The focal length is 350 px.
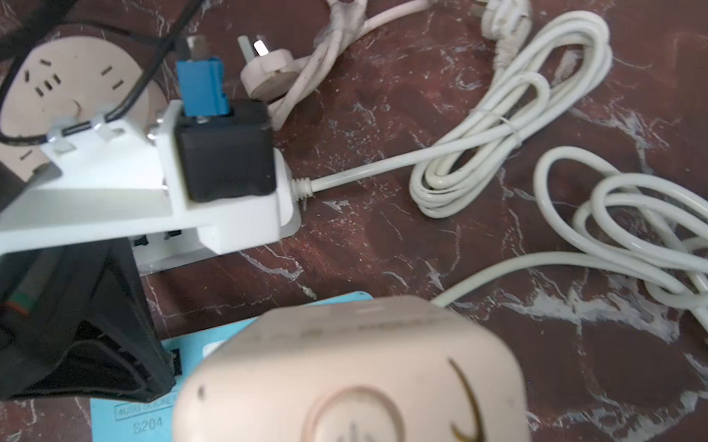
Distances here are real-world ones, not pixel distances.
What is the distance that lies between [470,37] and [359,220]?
0.157m

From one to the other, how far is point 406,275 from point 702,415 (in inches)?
7.67

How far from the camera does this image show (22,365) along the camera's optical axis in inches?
3.83

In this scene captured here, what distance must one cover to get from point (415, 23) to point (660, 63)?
18.6cm

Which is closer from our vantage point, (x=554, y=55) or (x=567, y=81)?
(x=567, y=81)

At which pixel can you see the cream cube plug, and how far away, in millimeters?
[348, 421], 53 millimeters

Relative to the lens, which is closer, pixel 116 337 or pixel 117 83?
pixel 116 337

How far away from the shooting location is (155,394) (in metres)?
0.176

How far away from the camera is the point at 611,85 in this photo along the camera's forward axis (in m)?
0.258

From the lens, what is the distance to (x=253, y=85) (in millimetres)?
219

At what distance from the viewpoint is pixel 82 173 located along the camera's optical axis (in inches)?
4.73

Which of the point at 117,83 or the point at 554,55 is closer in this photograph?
the point at 117,83

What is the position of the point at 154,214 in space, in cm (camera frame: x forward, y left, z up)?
(11.7, 6.6, 0.2)

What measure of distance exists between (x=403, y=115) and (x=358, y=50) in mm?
59

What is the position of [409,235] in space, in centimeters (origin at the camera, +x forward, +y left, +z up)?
(23.5, -3.7, -0.9)

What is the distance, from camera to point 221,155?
115mm

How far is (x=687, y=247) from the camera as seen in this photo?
0.762 ft

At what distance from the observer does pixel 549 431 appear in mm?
214
